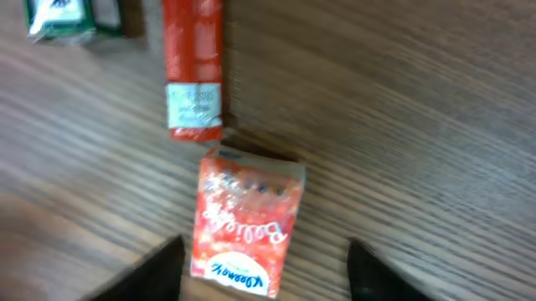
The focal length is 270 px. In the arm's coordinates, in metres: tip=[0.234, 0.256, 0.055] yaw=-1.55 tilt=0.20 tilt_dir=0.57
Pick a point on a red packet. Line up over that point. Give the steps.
Red packet: pixel (247, 221)
Where the gripper would land: (273, 204)
Error right in the image ≈ -0.012 m
Error up in the image ≈ -0.010 m
Image right, in the arm's axes = (cos(yaw), sin(yaw)) = (cos(-1.55), sin(-1.55)) = (0.021, -1.000)
Image up, in the arm's axes = (-sin(yaw), cos(yaw)) = (1.000, 0.021)
Move = error right × image right + error up × image up = -0.012 × (0.021, -1.000) + (-0.010) × (1.000, 0.021) = (-0.010, 0.012) m
Target = tip + move = (0.234, 0.256) + (-0.010, 0.012) = (0.224, 0.268) m
Distance to move = √((-0.010)² + 0.012²) = 0.016 m
Lined up to begin with (within 0.02 m)? 0.016 < 0.02, so yes
